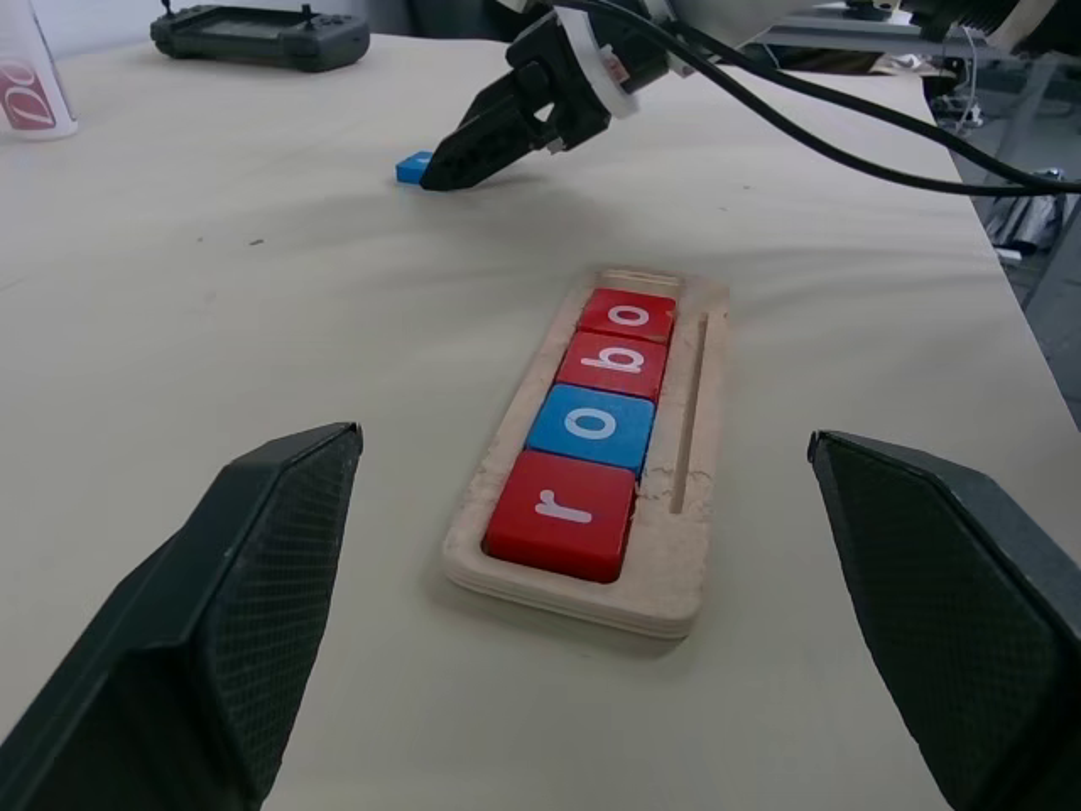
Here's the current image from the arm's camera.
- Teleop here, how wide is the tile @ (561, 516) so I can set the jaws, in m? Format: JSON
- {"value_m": 0.032}
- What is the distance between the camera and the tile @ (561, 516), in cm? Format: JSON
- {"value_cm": 16.3}
